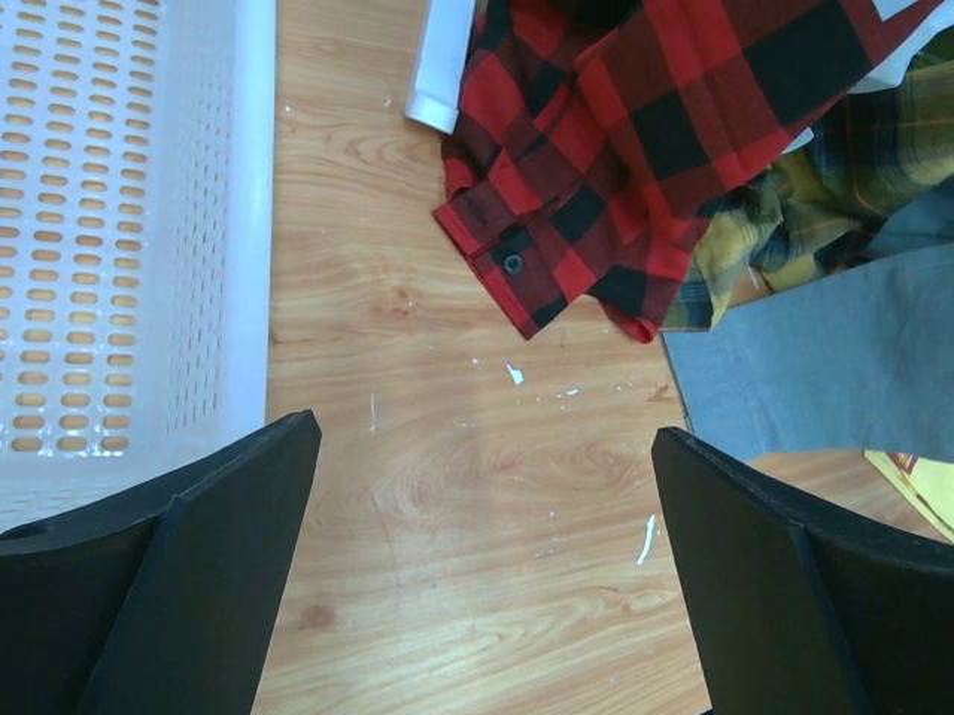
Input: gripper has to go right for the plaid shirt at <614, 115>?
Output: Yes
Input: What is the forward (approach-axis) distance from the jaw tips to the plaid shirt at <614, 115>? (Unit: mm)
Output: Close to 222 mm.
